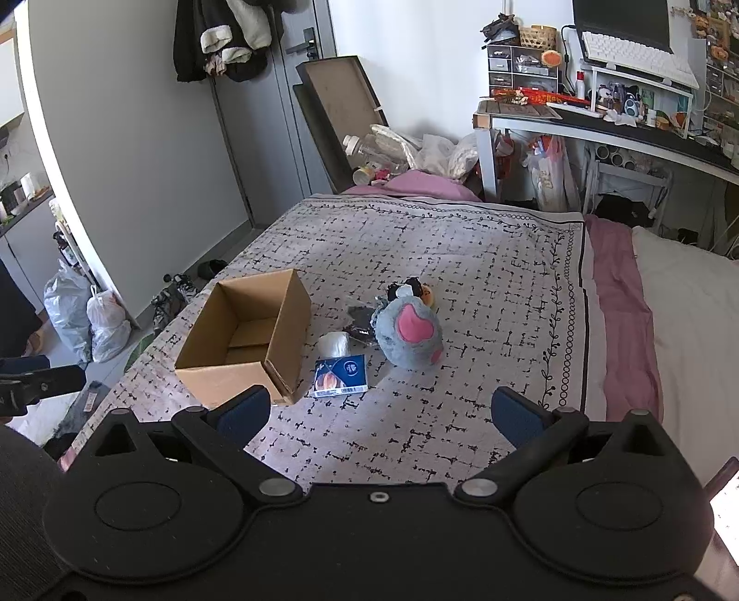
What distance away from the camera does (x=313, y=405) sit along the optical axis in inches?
17.77

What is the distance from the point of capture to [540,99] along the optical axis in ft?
2.633

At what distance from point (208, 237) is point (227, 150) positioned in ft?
1.659

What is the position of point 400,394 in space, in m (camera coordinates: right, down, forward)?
(0.027, 0.119, 0.443)

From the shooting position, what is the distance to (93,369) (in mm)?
1226

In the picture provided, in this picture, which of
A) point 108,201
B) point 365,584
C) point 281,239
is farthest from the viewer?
point 108,201

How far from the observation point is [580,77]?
30.30 inches

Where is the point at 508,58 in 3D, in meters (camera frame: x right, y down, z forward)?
(0.397, -0.756, 0.804)

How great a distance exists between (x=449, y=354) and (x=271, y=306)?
0.316 metres

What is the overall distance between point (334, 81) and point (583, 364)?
1153 mm

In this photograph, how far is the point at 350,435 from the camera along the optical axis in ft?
1.325

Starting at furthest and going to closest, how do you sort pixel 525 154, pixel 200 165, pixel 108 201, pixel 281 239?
pixel 200 165 → pixel 108 201 → pixel 525 154 → pixel 281 239

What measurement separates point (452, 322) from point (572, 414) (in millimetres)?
448

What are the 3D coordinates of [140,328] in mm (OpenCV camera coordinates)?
(-1157, 117, 1374)

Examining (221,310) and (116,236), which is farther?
(116,236)

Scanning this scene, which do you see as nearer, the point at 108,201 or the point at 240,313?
the point at 240,313

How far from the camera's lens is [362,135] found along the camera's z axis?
1148 millimetres

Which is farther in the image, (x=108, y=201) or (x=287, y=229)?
(x=108, y=201)

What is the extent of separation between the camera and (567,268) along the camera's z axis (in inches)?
23.80

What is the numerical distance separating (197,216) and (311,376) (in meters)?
1.531

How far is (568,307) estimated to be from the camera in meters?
0.516

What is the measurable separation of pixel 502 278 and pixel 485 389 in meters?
0.237

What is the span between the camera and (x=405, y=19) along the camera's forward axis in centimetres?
93.8
